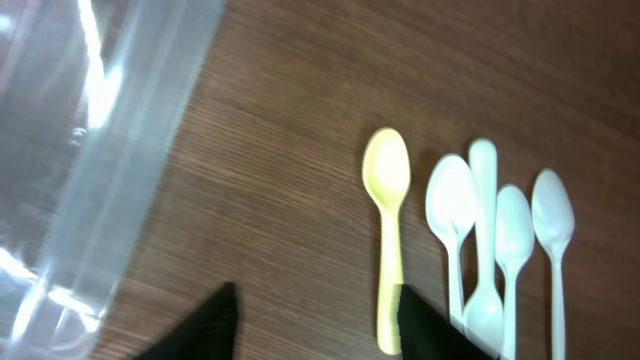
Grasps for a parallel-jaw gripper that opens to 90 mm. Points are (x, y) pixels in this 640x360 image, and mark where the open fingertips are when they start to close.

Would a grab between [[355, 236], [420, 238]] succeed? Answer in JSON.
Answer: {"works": true}

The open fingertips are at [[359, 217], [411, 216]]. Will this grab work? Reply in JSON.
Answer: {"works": true}

